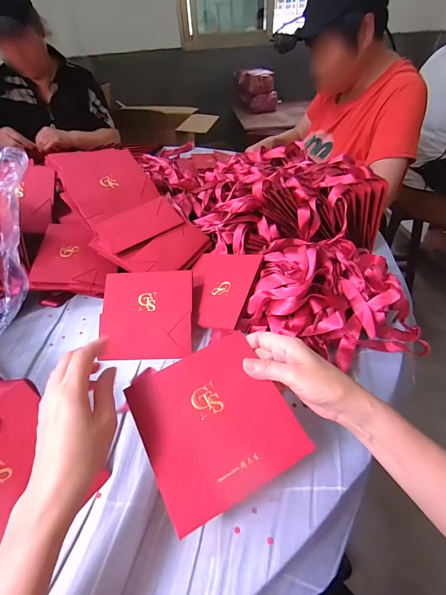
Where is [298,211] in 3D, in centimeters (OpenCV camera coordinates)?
(12.9, -14.7, 51.2)

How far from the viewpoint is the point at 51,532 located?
20.6cm

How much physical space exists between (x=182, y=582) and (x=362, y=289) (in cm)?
40.3

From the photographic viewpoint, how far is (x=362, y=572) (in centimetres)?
85.7

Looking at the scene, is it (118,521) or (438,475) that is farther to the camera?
(118,521)

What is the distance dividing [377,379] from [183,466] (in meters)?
0.273

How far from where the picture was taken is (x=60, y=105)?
1.149 meters

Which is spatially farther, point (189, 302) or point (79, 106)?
point (79, 106)

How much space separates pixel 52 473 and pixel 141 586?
0.140 meters

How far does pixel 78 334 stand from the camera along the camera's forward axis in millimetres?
490

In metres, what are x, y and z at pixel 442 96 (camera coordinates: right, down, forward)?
(0.825, -0.756, 1.128)

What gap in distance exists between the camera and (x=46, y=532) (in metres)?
0.205

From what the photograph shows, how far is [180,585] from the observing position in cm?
26.1

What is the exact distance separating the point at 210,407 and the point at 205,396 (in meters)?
0.012

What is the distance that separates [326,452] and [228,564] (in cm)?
14.4

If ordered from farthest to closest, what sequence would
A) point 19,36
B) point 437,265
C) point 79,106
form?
point 437,265
point 79,106
point 19,36

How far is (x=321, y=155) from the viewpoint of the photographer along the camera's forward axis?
0.910 meters

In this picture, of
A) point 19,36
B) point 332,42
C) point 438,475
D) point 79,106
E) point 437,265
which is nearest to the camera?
point 438,475

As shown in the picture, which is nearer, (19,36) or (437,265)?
(19,36)

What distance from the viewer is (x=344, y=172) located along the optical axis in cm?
55.4

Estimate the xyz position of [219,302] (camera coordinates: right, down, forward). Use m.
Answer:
(-0.006, 0.008, 0.470)

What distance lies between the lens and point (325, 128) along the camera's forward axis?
924mm

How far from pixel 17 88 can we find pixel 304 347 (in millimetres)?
1401
